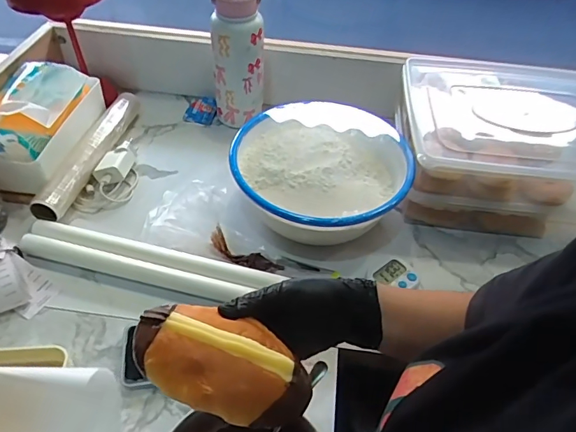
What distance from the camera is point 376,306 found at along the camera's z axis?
0.40 metres

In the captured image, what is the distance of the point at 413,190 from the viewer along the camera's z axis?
62.8 centimetres

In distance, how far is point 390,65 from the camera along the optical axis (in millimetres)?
788

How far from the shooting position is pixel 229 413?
0.31 meters

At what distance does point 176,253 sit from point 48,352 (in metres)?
0.18

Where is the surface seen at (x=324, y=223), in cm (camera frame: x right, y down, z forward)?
(4.6, 0.9, 55.7)

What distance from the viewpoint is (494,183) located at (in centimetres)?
60.3

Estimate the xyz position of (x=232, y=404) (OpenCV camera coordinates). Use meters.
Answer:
(-0.038, 0.130, 0.306)

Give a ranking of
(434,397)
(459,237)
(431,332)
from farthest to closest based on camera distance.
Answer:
(459,237)
(431,332)
(434,397)

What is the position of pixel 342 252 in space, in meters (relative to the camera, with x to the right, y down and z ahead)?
(0.078, 0.052, 0.639)

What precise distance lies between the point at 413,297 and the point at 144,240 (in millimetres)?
372

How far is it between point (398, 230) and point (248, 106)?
1.143 feet

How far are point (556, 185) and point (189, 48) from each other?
63.5 cm

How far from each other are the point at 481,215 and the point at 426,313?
30.3 centimetres

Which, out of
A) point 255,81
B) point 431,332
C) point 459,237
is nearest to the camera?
point 431,332

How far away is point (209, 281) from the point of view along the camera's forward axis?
1.886ft

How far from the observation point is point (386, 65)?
0.78m

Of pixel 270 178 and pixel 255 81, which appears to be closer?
pixel 270 178

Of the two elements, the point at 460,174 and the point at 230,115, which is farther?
the point at 230,115

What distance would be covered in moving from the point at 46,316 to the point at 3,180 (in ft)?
0.77

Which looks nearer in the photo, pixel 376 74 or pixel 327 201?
pixel 327 201

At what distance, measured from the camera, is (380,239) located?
2.161 ft

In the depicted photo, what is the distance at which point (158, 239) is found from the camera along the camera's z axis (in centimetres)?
61.5
